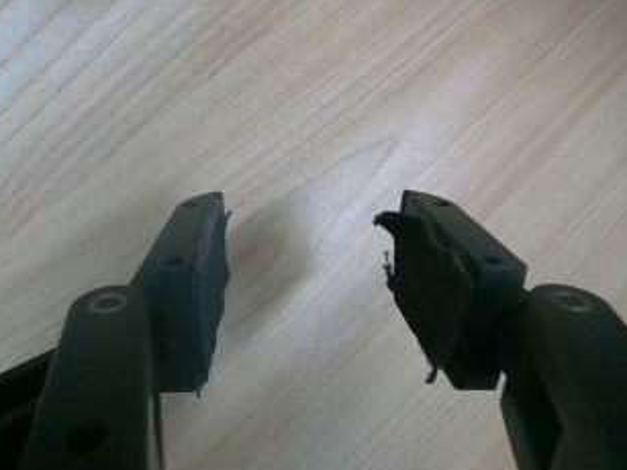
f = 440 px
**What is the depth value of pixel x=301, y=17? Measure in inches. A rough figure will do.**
Pixel x=301, y=17 sits about 5 inches away.

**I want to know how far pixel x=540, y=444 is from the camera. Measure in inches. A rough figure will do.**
That's 3 inches.

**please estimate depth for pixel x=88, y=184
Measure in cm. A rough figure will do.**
That's 11 centimetres.

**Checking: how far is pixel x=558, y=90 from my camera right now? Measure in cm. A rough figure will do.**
I'd estimate 17 centimetres.

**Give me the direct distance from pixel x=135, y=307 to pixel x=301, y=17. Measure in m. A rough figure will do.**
Approximately 0.10 metres.

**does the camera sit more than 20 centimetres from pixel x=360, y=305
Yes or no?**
No

